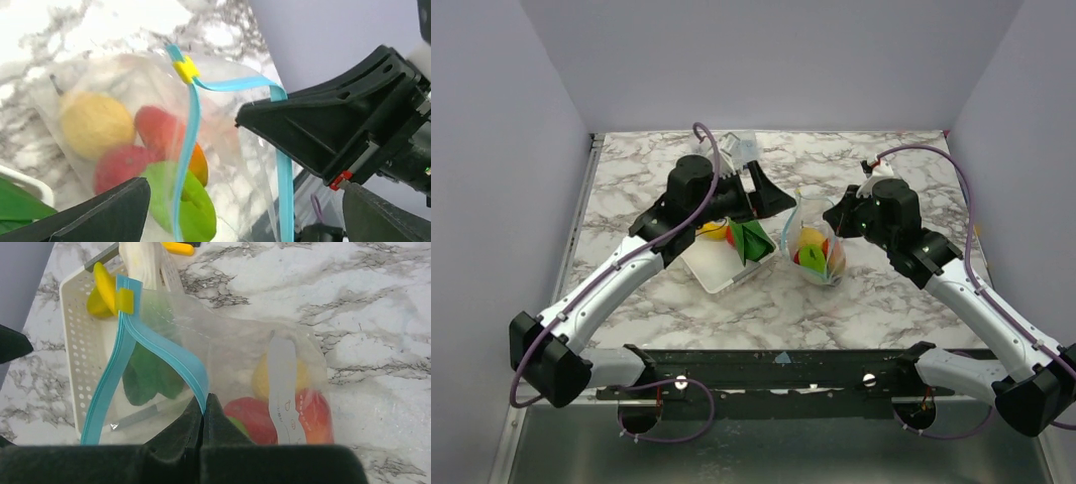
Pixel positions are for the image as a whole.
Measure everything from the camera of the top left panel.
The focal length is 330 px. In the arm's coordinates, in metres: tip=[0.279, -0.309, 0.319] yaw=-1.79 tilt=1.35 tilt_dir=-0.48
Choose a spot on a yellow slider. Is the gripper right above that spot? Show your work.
Yellow slider: at (185, 69)
Going straight down, the gripper lands at: (25, 234)
Error right in the picture ≈ -0.009 m (measured in the arm's xy plane; from this camera angle, the point appears right of the landing spot)
Error up in the picture ≈ 0.077 m
Picture right, in the arm's axes = (cos(yaw), sin(yaw)) = (cos(-1.79), sin(-1.79)) = (-0.217, -0.976)
Picture up, in the arm's axes = (-sin(yaw), cos(yaw)) = (0.976, -0.217)
Move = error right × picture right + error up × picture up = -0.009 × (-0.217, -0.976) + 0.077 × (0.976, -0.217) = (0.077, -0.008) m
Goal = tip + move = (0.279, -0.309) + (0.077, -0.008) = (0.356, -0.317) m
Length of the move = √(0.077² + (-0.008)²) = 0.077 m
Lined up (within 0.02 m)? 0.077 ≥ 0.02, so no
